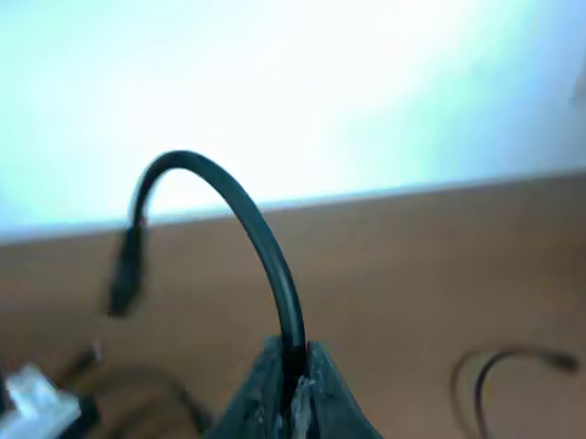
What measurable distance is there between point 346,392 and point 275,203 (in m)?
0.572

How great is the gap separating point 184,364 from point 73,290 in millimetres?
257

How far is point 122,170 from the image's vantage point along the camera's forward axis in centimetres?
59.2

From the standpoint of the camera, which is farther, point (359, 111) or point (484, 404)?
point (359, 111)

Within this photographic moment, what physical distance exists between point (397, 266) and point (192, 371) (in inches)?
11.94

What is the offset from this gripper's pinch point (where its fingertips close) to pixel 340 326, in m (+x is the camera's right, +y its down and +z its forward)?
(0.058, 0.100, 0.402)

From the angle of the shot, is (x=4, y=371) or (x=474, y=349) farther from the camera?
(x=4, y=371)

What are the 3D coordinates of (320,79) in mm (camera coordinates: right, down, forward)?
(36, -182, 515)

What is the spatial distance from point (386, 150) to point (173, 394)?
0.429 metres

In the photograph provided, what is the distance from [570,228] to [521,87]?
215 millimetres

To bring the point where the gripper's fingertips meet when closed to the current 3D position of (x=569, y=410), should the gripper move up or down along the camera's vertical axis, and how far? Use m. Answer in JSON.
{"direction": "down", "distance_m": 0.153}

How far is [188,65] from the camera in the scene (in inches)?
19.67

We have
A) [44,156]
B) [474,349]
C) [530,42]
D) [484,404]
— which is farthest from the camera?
[44,156]

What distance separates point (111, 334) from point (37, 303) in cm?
16.6

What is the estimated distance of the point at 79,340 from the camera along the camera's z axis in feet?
1.787

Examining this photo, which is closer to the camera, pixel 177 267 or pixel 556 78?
pixel 556 78

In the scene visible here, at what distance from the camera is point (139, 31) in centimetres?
47.4

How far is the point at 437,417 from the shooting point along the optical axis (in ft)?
1.299

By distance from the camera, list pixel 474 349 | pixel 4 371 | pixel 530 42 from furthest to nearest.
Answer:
pixel 4 371
pixel 530 42
pixel 474 349

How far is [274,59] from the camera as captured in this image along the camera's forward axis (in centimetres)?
49.7

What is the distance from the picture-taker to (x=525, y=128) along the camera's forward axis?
1.850 ft

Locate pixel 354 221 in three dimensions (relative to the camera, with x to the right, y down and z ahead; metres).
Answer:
(0.100, 0.003, 0.643)

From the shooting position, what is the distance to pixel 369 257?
1.891ft

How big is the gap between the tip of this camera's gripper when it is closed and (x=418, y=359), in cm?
39.9

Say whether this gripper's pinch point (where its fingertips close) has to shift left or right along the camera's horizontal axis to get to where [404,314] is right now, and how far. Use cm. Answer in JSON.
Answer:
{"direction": "right", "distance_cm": 13.9}

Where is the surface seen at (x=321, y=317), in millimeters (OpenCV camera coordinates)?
(37, 127, 511)

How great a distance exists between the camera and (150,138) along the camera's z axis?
0.560 m
